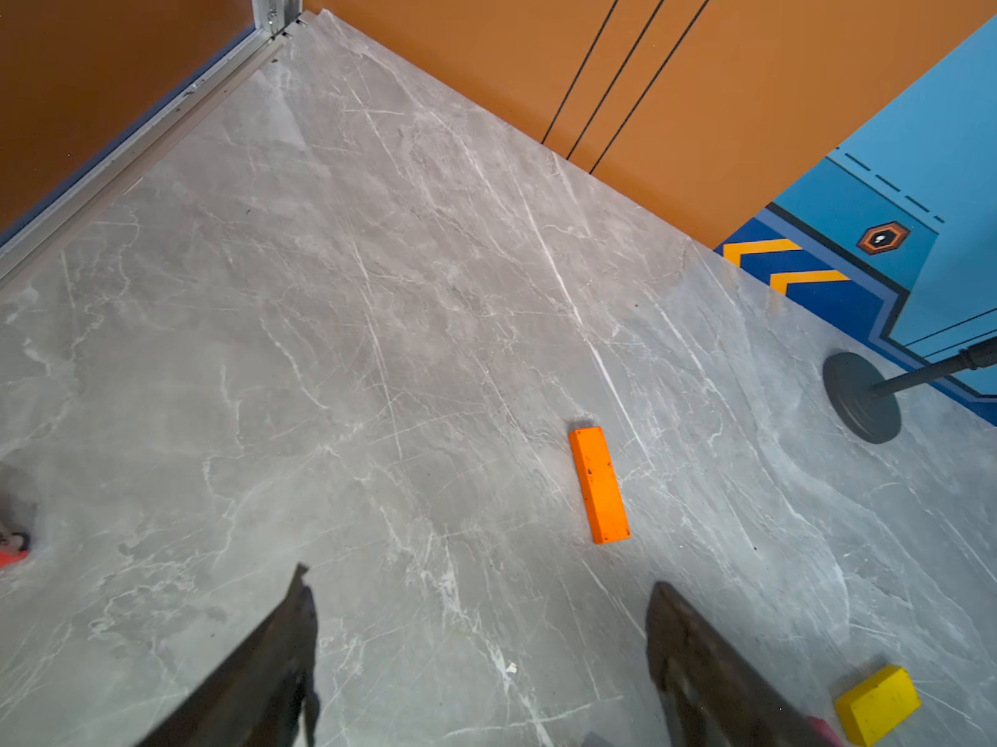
Query: How far should you strafe to line up with the orange block?
Options: 9 cm right | 9 cm left
Result: 9 cm right
